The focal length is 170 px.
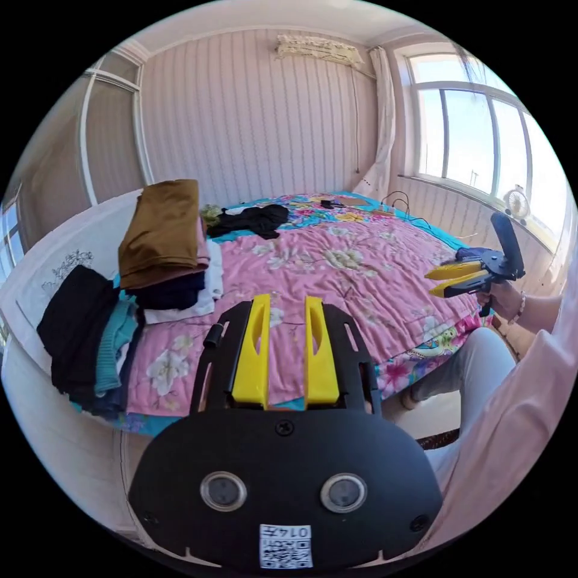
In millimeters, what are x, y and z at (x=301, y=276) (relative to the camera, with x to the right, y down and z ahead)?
(39, -63, 591)

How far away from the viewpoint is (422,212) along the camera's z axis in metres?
1.409

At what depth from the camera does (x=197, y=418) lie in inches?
1.80

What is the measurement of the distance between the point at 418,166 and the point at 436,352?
222.7cm

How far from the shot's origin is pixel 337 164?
1.659 m

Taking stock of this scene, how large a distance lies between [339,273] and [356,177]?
2002mm

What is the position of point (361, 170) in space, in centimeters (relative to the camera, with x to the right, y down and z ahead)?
(91.8, -160.2, 172.1)

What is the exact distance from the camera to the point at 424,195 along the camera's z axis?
4.281 feet

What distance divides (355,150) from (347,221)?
4.828 ft

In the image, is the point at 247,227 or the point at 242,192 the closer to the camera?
the point at 247,227

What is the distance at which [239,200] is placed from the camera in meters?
1.729

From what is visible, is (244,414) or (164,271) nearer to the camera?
(244,414)

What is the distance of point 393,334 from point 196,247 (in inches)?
20.85

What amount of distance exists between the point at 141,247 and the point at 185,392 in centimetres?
35.7

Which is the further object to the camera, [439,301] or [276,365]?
[439,301]

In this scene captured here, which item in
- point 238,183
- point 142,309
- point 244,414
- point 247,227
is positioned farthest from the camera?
point 238,183

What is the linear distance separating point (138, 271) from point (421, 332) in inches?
29.65

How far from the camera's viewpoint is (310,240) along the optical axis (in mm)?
778

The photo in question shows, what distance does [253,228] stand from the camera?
957 millimetres

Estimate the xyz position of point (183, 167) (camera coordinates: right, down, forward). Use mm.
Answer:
(-1142, -1361, 1292)

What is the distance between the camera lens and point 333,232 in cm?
82.3

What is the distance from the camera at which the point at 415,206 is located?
148.1 cm

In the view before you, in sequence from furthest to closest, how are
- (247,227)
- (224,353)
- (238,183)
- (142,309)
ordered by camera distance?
(238,183), (247,227), (142,309), (224,353)
